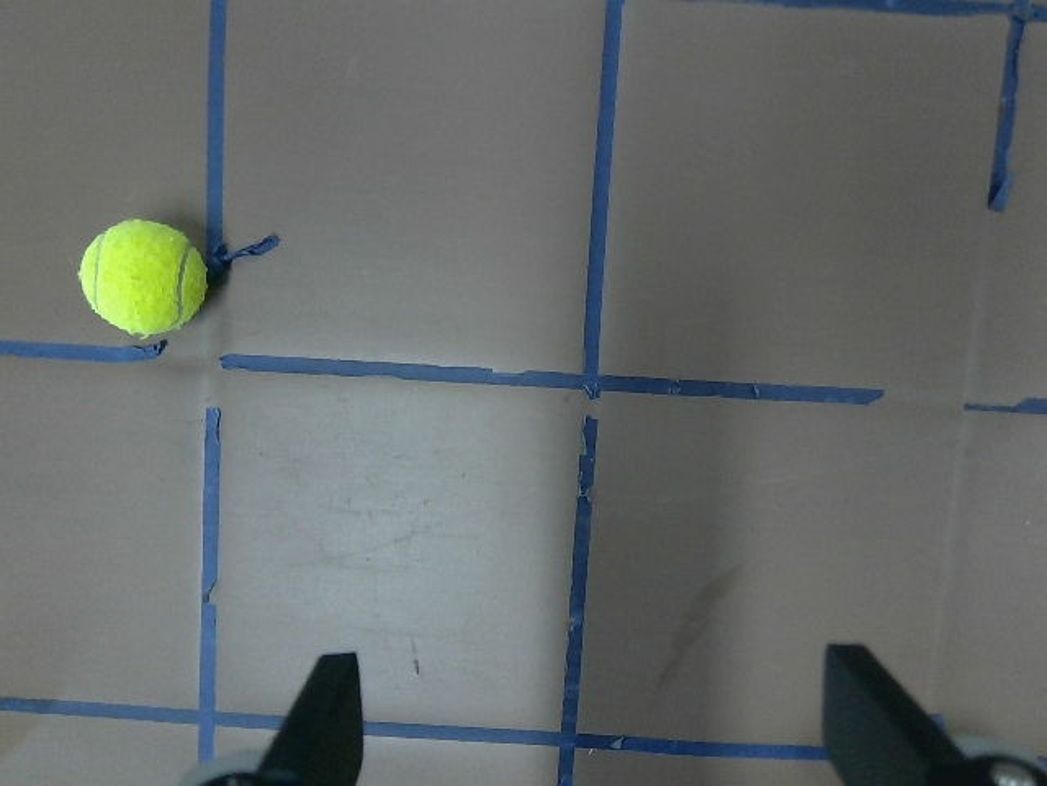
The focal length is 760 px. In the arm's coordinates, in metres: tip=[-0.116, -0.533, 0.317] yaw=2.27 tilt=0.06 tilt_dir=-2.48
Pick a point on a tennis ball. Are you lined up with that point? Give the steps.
Tennis ball: pixel (143, 274)
Spot straight below the gripper: (551, 459)
Gap right in the image: about -0.223 m
Gap up in the image: about 0.116 m
Image right, in the arm's axes = (cos(yaw), sin(yaw)) = (cos(2.27), sin(2.27)) = (-0.644, 0.765)
Image up, in the arm's axes = (-sin(yaw), cos(yaw)) = (-0.765, -0.644)
Move = gap right * image right + gap up * image up = -0.223 * (-0.644, 0.765) + 0.116 * (-0.765, -0.644) = (0.055, -0.245) m
New position = tip + move = (-0.116, -0.533) + (0.055, -0.245) = (-0.061, -0.778) m
Distance to move = sqrt(0.055^2 + (-0.245)^2) = 0.251 m
Lined up (within 0.02 m)? 0.251 >= 0.02, so no
